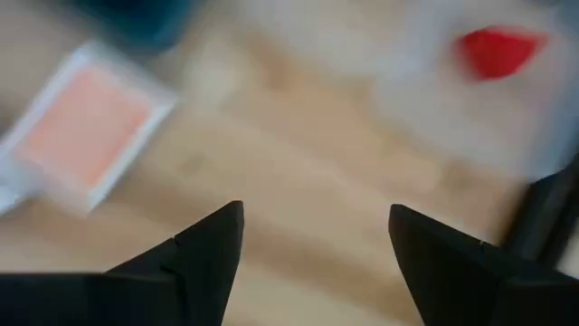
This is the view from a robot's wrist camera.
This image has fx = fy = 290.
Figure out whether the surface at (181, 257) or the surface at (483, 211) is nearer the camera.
The surface at (181, 257), it seems.

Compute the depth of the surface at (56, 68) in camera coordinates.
Estimated at 203 mm.

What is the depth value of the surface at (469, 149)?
About 298 mm.

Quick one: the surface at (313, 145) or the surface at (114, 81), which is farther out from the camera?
The surface at (313, 145) is deeper.

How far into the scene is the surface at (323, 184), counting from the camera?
Around 262 mm.

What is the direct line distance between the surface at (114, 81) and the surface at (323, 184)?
That's roughly 177 mm.

